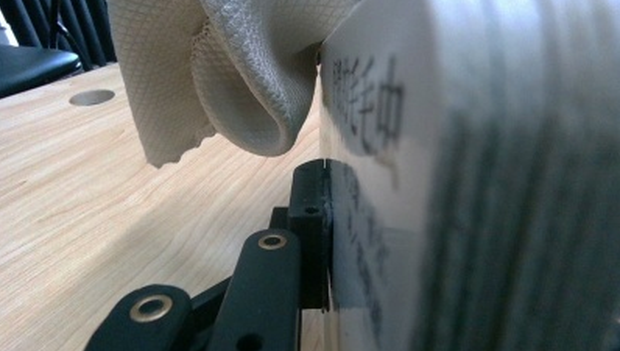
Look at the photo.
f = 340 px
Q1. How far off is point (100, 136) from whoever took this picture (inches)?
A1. around 13.5 inches

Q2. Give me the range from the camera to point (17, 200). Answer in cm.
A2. around 26.1 centimetres

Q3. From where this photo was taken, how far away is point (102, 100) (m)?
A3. around 0.413 metres

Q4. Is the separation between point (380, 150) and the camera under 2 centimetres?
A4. no

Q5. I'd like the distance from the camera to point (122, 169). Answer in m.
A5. around 0.297 metres

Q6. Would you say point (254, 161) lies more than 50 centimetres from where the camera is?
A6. no

